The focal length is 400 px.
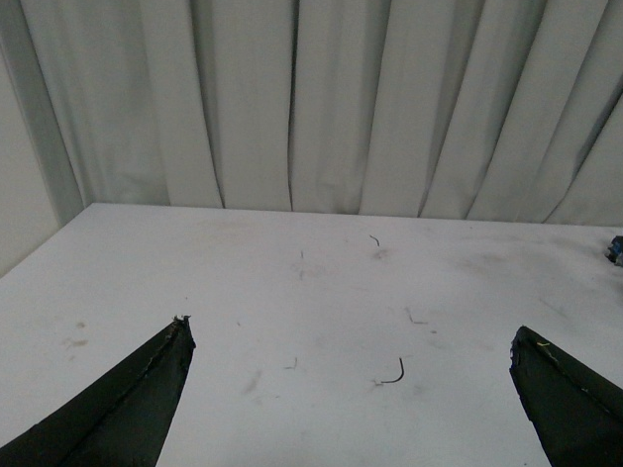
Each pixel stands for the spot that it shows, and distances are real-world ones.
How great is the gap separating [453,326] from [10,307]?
21.23 inches

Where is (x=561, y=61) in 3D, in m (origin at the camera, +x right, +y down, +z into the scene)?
(0.336, -0.231, 0.530)

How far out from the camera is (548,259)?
61.1 cm

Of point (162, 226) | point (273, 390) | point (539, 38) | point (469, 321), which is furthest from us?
point (162, 226)

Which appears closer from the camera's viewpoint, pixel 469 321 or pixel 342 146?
pixel 469 321

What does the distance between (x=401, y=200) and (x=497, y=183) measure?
6.23 inches

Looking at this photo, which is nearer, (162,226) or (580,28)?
(580,28)

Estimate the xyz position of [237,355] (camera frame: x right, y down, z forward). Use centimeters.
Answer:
(-8.0, 13.1, 42.0)

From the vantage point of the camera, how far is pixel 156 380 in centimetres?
8.1

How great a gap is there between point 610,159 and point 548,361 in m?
0.696

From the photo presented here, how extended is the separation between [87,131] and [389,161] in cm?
48.5

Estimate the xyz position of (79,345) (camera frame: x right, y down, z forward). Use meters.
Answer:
(-0.253, 0.123, 0.425)

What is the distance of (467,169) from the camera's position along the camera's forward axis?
0.645 meters

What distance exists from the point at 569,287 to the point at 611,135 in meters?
0.247

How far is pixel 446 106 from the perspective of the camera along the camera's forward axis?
586mm

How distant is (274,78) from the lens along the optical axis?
55.9cm

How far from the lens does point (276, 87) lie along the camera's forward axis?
0.567 metres

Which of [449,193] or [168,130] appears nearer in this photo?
[168,130]

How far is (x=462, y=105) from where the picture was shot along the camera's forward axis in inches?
22.68

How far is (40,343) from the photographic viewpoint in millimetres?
425

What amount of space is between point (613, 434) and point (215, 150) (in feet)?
2.081

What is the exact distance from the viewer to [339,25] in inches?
20.51

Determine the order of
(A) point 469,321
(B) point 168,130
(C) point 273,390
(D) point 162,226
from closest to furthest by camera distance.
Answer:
(C) point 273,390
(A) point 469,321
(B) point 168,130
(D) point 162,226
